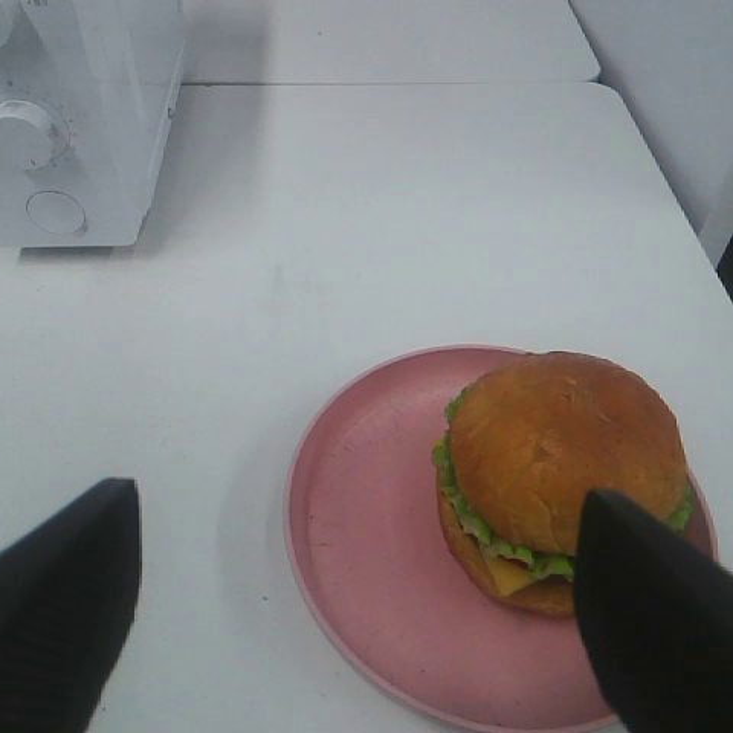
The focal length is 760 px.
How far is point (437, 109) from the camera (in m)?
0.675
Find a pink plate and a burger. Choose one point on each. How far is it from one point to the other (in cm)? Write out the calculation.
Pink plate: at (367, 550), depth ≈ 38.0 cm
Burger: at (564, 472), depth ≈ 31.0 cm
Gap in the image plane ≈ 9.5 cm
Depth gap = 38.0 - 31.0 = 7.0 cm
Distance = √(gap in the image plane² + depth gap²) = √(9.5² + 7.0²) = 11.8 cm
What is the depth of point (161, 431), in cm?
43.5
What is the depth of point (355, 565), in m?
0.374
